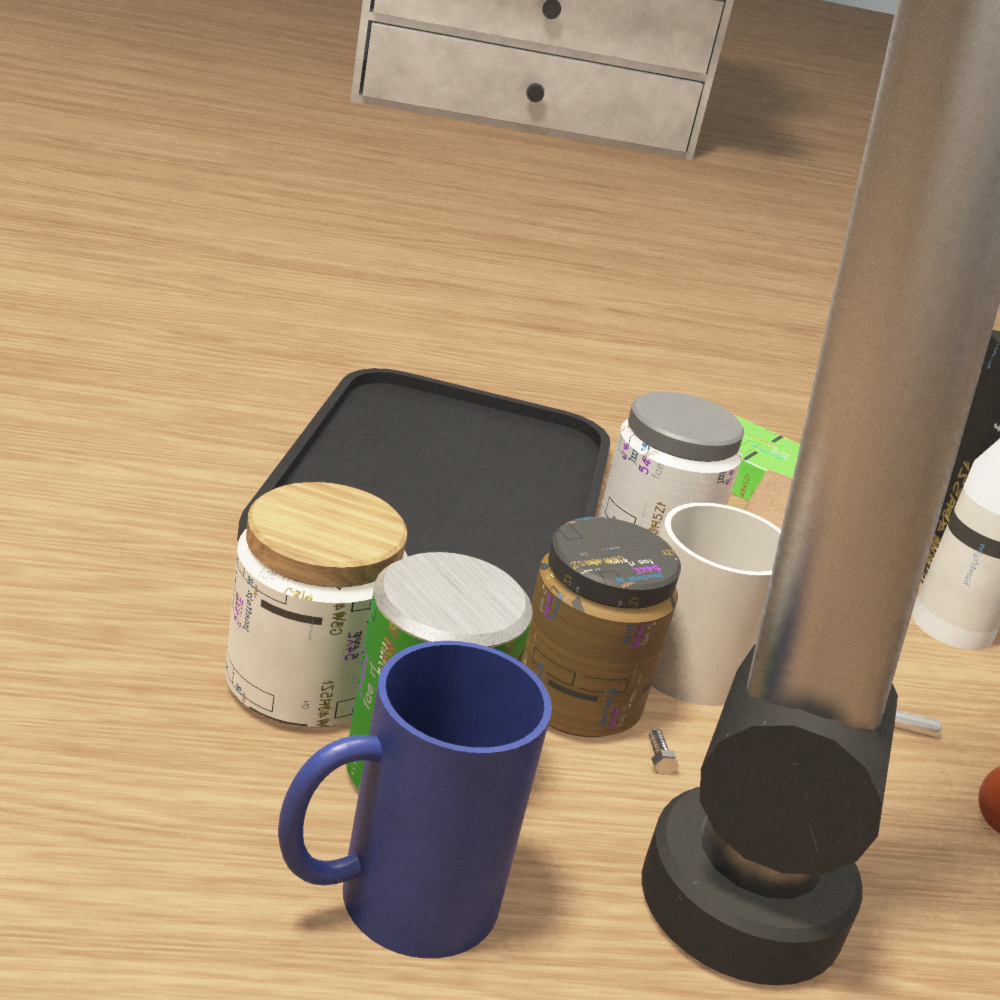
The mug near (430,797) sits 48.6 cm from the camera.
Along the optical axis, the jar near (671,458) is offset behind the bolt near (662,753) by 15.1 cm.
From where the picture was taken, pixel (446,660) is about 53.5 cm away.
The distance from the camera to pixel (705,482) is 81.1 cm.
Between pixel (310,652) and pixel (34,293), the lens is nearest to pixel (310,652).
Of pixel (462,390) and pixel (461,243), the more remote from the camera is pixel (461,243).
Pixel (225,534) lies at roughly 78.3 cm from the camera.
